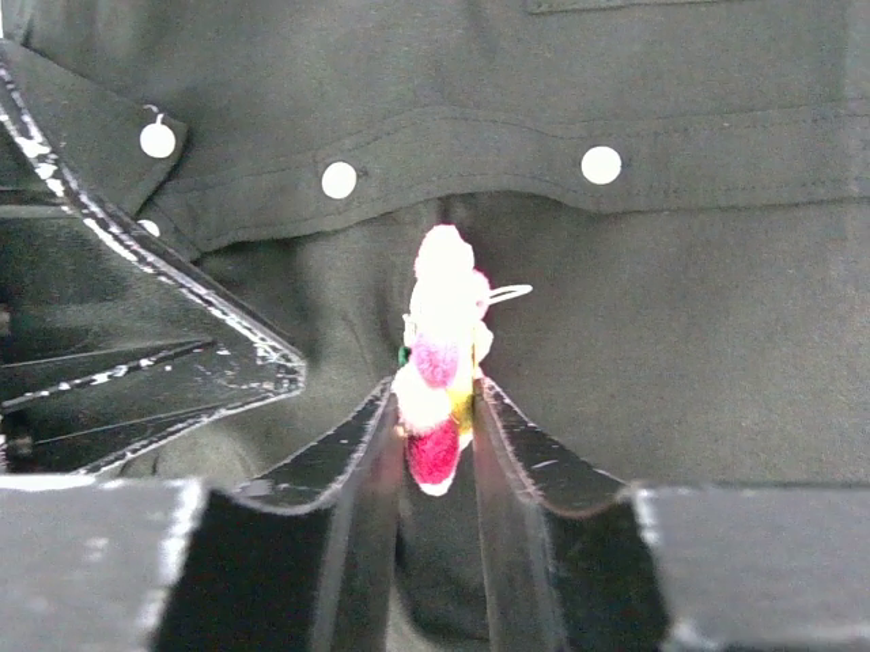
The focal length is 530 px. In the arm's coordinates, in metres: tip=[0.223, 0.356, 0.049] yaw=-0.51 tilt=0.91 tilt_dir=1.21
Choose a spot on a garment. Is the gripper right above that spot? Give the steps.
Garment: pixel (687, 338)
Where the gripper would land: (437, 389)
Gap right in the image ≈ 0.074 m
Gap up in the image ≈ 0.014 m
Image right, in the arm's axes = (cos(yaw), sin(yaw)) = (cos(-0.51), sin(-0.51)) = (0.873, -0.488)
Image up, in the arm's axes = (-sin(yaw), cos(yaw)) = (0.488, 0.873)
Move = gap right · image right + gap up · image up = 0.074 · (0.873, -0.488) + 0.014 · (0.488, 0.873) = (0.071, -0.024) m
Goal = tip + move = (0.223, 0.356) + (0.071, -0.024) = (0.294, 0.332) m
Length of the move = √(0.071² + (-0.024)²) = 0.075 m
Lined up (within 0.02 m)? 0.075 ≥ 0.02, so no
